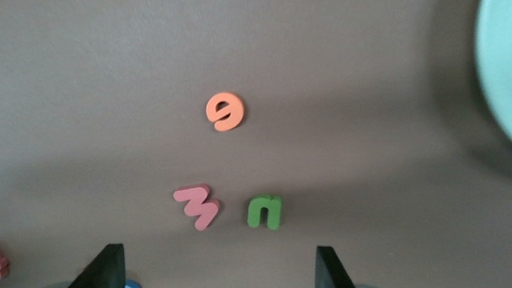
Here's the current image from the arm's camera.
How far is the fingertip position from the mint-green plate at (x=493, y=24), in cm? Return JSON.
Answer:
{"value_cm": 19.9}
